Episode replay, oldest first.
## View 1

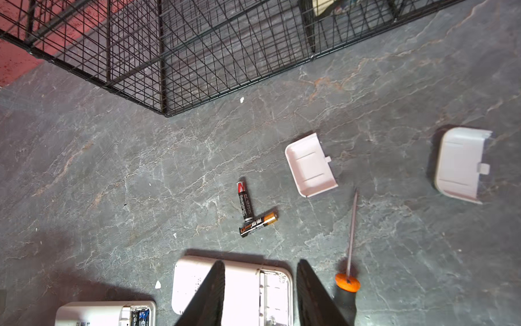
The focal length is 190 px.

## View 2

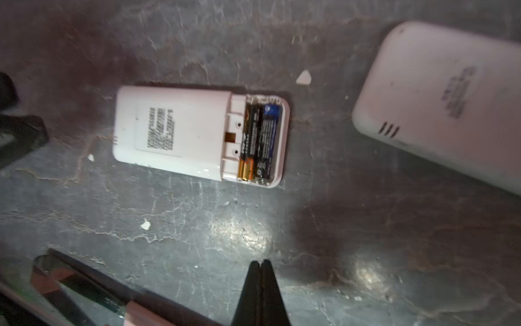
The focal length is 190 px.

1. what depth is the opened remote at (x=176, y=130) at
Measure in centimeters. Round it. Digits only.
13
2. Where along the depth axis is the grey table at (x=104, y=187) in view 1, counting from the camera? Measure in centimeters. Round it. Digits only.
30
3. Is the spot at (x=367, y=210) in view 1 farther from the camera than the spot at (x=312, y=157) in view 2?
yes
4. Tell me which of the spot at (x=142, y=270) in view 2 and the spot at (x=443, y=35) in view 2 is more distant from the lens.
spot at (x=142, y=270) in view 2
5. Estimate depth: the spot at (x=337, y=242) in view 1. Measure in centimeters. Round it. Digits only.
19
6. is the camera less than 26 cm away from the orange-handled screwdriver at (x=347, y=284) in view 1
yes
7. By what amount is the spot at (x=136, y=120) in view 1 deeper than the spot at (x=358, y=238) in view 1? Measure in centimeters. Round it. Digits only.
12
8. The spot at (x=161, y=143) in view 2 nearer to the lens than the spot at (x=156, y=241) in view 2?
yes
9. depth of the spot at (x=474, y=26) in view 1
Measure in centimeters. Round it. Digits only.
18
